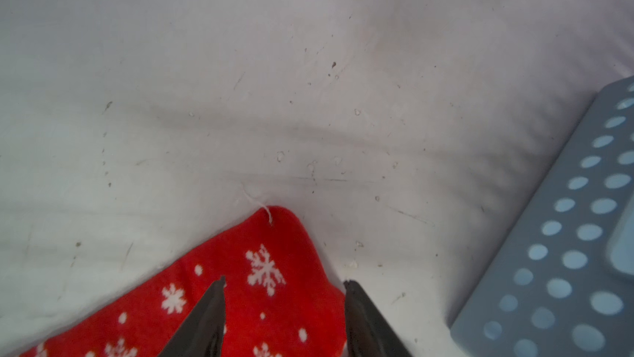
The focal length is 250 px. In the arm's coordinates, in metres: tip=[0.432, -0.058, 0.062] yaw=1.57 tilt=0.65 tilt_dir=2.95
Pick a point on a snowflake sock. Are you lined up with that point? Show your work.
Snowflake sock: at (284, 328)
Spot straight below the gripper: (279, 271)
Gap right in the image ≈ 0.002 m
Gap up in the image ≈ -0.025 m
Image right, in the arm's axes = (cos(yaw), sin(yaw)) = (cos(1.57), sin(1.57)) = (0.001, 1.000)
Image up, in the arm's axes = (-sin(yaw), cos(yaw)) = (-1.000, 0.001)
Move = gap right × image right + gap up × image up = 0.002 × (0.001, 1.000) + (-0.025) × (-1.000, 0.001) = (0.025, 0.002) m
Goal = tip + move = (0.432, -0.058) + (0.025, 0.002) = (0.457, -0.056) m
Length of the move = √(0.025² + 0.002²) = 0.025 m
Lined up (within 0.02 m)? 0.025 ≥ 0.02, so no
